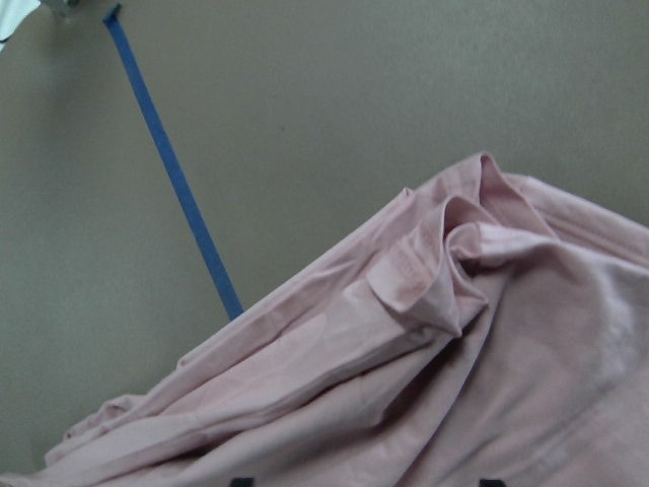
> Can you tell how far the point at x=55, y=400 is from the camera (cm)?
30.2 centimetres.
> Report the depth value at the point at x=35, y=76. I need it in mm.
357 millimetres.
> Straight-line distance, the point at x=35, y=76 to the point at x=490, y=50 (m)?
0.330 metres.
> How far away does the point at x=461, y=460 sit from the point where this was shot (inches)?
8.1 inches.
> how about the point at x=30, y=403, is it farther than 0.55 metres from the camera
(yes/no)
No.
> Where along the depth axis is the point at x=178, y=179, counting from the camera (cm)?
28.8 centimetres.
